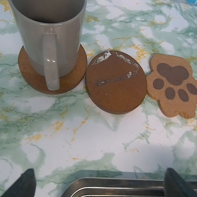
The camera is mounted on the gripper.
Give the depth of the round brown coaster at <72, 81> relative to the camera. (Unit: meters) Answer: 0.264 meters
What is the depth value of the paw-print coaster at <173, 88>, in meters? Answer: 0.304 meters
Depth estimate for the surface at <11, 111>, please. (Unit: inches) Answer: 9.5 inches
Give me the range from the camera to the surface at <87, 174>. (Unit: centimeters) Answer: 23.7 centimeters
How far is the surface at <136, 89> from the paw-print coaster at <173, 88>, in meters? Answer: 0.076 meters
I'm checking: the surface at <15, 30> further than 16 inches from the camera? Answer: No
